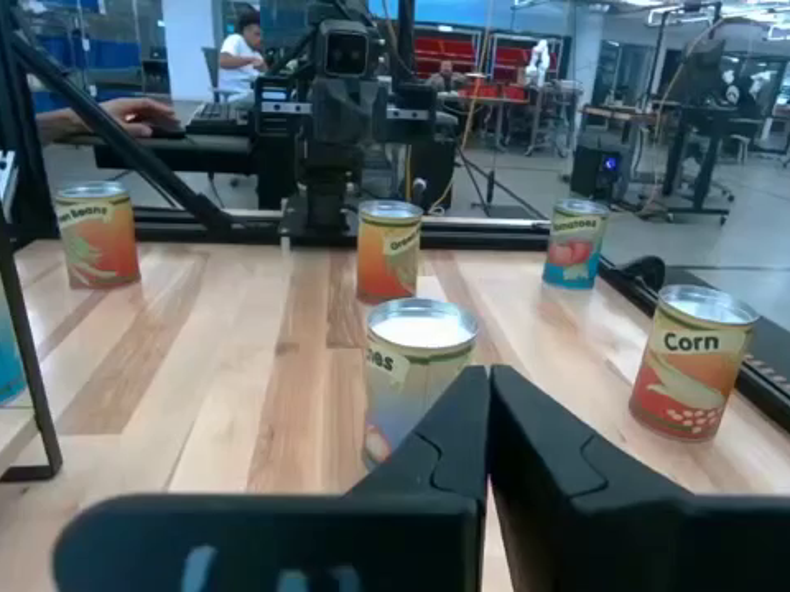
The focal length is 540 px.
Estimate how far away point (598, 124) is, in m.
4.63
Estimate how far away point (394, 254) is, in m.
0.56
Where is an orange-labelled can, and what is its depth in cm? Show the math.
Location: (92, 204)
Endpoints: (89, 182), (108, 287)
Size in pixels = √((108 - 89)² + (287 - 182)²) = 107 px
Actual size ≈ 10.8 cm
Depth = focal length × actual size / size in pixels = 540 × 10.8 / 107 = 54.5 cm
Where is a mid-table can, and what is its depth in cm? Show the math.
Location: (580, 214)
Endpoints: (550, 239), (599, 247)
Size in pixels = √((599 - 550)² + (247 - 239)²) = 50 px
Actual size ≈ 5.9 cm
Depth = focal length × actual size / size in pixels = 540 × 5.9 / 50 = 63.7 cm
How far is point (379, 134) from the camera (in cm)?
55.6
